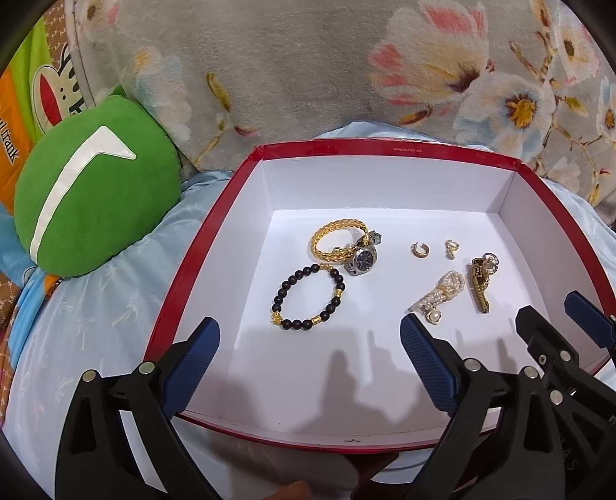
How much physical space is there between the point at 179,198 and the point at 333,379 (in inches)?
15.05

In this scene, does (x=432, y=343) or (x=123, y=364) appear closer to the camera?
(x=432, y=343)

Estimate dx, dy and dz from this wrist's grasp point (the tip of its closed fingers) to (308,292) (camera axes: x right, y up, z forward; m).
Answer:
(0.001, -0.003, 0.076)

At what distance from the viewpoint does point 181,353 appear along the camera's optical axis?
2.94 inches

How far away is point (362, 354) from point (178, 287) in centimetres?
13.6

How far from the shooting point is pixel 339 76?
254 mm

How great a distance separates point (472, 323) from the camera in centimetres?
16.4

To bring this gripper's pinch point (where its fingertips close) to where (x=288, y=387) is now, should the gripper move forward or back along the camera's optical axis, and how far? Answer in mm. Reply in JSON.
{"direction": "forward", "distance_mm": 22}

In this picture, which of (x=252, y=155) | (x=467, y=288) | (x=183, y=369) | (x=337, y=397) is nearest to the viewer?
(x=183, y=369)

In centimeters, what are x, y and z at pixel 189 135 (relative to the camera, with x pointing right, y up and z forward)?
(-19.8, 19.2, 33.1)

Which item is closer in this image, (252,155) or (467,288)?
(467,288)

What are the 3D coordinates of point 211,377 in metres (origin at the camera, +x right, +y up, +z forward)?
(-0.067, -0.088, 0.137)

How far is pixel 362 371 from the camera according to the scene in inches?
6.11

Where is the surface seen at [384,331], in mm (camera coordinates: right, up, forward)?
(61, -65, 174)

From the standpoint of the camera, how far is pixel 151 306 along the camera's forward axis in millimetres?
211

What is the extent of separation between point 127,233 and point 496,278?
492mm

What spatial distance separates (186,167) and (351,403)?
17.07 inches

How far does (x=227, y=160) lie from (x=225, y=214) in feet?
0.82

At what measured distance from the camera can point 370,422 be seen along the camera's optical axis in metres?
0.13

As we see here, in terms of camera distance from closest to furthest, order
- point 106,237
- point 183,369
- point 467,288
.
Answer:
point 183,369
point 467,288
point 106,237

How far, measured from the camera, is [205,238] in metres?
0.15

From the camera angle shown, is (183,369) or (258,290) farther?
(258,290)

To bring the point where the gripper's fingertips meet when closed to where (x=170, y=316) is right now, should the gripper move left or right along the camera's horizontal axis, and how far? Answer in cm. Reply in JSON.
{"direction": "left", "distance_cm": 7.1}

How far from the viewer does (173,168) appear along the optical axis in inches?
13.51

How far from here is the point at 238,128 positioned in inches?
12.81

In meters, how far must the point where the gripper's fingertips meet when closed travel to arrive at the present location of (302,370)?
0.06

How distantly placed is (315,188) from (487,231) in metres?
0.22
